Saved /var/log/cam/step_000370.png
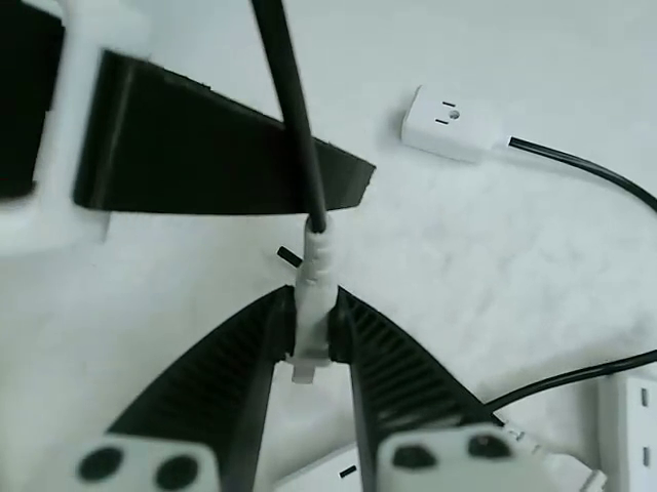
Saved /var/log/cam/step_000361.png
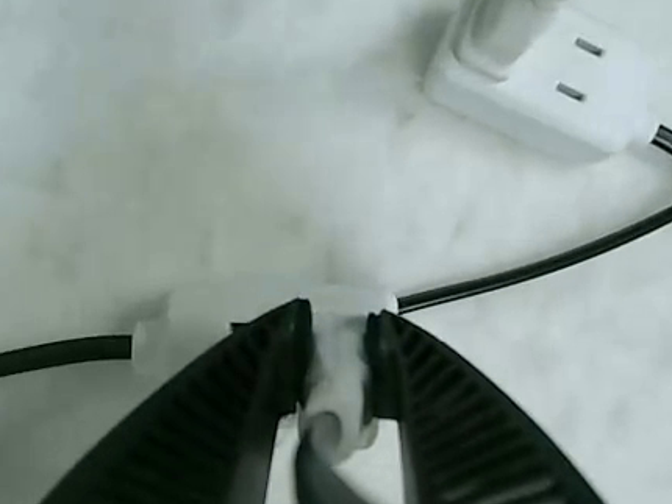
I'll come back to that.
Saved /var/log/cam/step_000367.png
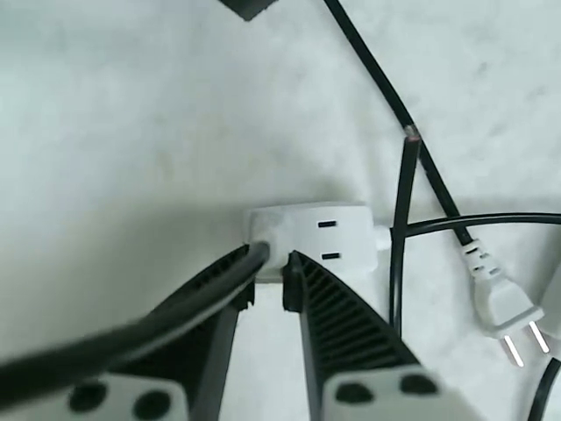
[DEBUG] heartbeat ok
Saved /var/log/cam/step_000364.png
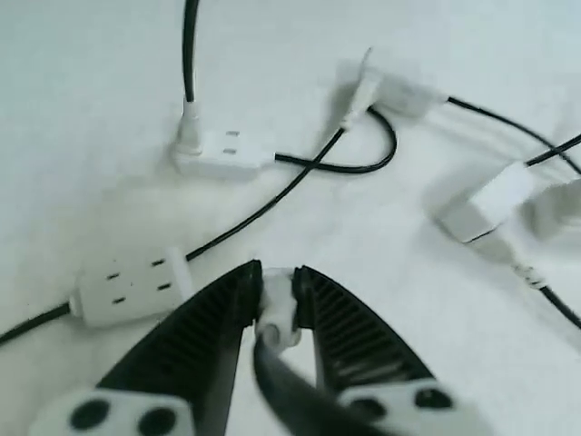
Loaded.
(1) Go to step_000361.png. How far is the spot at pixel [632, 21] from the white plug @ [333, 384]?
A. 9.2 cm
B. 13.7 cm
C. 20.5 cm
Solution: B
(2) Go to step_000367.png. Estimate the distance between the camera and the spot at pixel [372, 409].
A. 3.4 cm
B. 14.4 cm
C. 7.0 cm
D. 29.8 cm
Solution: C
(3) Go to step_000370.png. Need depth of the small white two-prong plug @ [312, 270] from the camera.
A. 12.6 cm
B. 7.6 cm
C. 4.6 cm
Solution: A
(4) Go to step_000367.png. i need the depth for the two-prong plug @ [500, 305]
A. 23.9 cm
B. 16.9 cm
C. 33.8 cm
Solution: B
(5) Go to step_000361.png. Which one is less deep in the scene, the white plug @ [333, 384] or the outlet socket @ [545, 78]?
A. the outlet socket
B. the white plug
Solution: B
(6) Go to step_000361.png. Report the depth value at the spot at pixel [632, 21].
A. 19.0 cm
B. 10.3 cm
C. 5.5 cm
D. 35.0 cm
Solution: A
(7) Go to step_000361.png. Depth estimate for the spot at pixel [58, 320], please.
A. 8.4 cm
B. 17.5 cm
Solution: B
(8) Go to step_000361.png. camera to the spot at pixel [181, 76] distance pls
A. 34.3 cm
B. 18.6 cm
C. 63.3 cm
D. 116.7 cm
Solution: B
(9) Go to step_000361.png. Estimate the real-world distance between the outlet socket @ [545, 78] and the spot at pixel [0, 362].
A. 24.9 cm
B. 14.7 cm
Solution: B
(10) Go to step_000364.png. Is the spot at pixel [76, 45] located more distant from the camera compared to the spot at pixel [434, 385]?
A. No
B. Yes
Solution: B
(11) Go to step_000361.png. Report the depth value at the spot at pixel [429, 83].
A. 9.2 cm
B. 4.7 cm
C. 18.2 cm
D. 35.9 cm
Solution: C
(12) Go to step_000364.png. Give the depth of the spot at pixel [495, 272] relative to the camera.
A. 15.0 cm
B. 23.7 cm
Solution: B
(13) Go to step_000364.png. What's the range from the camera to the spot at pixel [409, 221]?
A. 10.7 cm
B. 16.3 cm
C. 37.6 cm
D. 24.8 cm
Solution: D
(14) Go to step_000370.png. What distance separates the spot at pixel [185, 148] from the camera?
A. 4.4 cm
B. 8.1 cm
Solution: B
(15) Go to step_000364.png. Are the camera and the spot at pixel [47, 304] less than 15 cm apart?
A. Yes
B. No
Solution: B
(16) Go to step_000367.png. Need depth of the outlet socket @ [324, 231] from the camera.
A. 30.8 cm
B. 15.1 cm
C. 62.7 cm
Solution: B
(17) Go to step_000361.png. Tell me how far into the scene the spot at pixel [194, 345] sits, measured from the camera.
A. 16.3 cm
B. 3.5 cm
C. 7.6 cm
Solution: A
